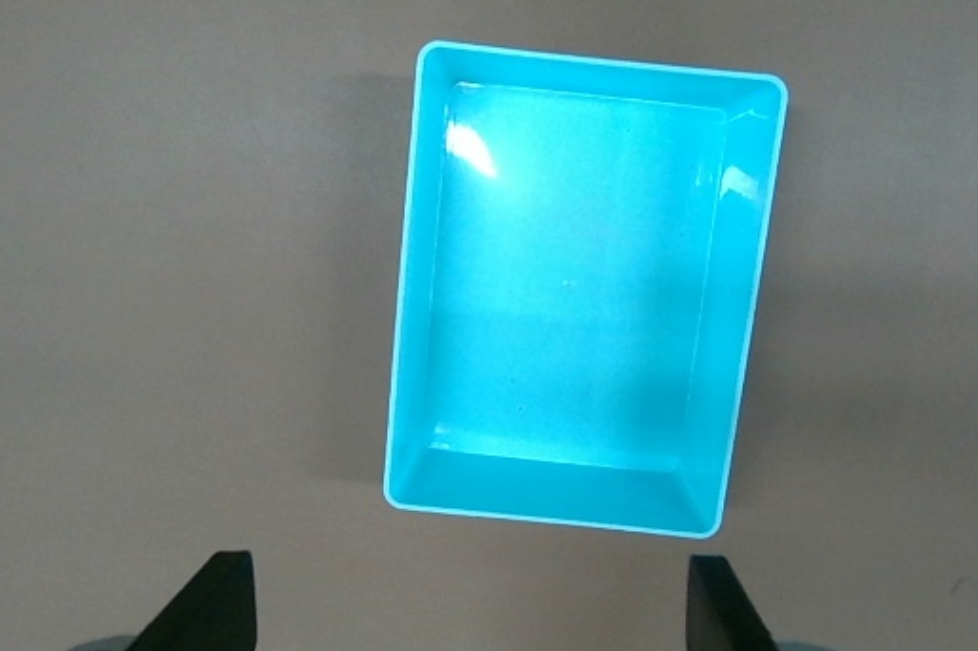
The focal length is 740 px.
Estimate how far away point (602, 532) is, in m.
0.634
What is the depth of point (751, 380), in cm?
61.1
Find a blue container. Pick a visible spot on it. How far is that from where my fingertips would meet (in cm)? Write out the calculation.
Where the fingertips would meet: pixel (470, 597), depth ≈ 16.4 cm
Blue container: pixel (589, 196), depth ≈ 58.7 cm
Ahead = object depth − fingertip depth = 58.7 − 16.4 = 42.3 cm
Right of the fingertips ≈ 6.8 cm
Down from the fingertips ≈ -16.0 cm
Straight-line distance = √(ahead² + right² + down²) = √(42.3² + 6.8² + (-16.0)²) = 45.7 cm
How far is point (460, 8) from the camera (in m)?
0.564
